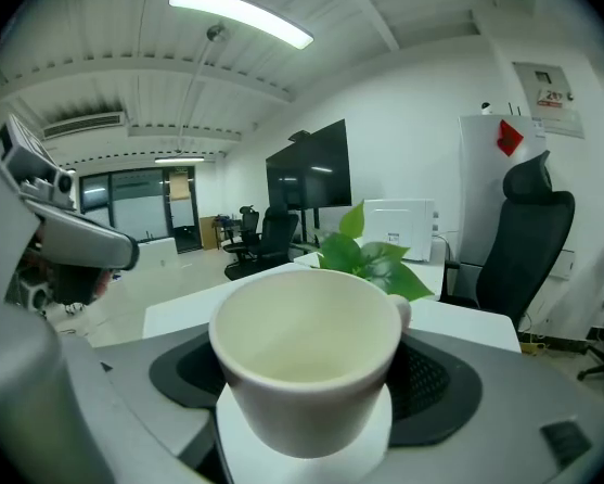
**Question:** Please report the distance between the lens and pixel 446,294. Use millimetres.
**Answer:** Depth: 699 mm.

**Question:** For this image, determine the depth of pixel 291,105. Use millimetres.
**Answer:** About 2191 mm.

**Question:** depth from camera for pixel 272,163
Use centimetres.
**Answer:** The depth is 190.2 cm.

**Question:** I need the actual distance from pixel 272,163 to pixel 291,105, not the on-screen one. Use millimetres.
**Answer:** About 1260 mm apart.

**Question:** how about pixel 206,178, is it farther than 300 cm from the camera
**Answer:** yep

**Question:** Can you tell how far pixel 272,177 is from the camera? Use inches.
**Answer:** It's about 76.8 in away.

